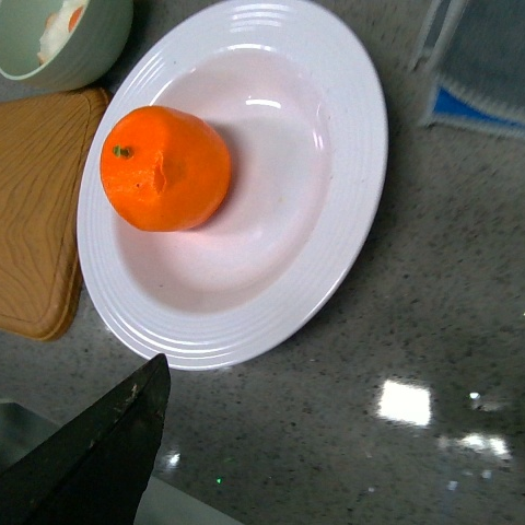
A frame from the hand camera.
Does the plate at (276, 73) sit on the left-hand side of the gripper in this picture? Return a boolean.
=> True
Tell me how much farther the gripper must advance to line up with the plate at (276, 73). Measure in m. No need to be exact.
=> The plate at (276, 73): 0.21 m.
